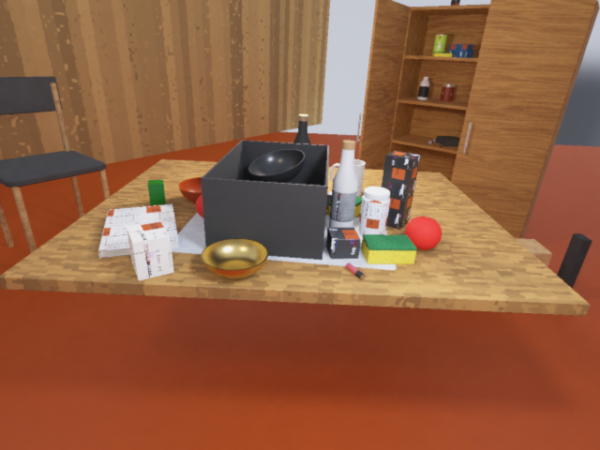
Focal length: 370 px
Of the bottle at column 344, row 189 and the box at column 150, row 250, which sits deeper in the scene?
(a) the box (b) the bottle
b
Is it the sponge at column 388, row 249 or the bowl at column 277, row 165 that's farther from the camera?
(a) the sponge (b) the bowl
b
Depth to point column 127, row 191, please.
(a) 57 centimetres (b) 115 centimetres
b
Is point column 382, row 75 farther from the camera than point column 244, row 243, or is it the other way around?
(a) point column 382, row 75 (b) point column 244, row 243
a
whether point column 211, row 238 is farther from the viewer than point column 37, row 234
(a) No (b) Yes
a
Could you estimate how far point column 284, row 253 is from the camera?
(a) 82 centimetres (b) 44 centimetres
a
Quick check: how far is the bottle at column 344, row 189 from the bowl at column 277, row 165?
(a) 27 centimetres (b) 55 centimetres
a
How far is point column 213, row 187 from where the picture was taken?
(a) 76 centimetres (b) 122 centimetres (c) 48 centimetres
a
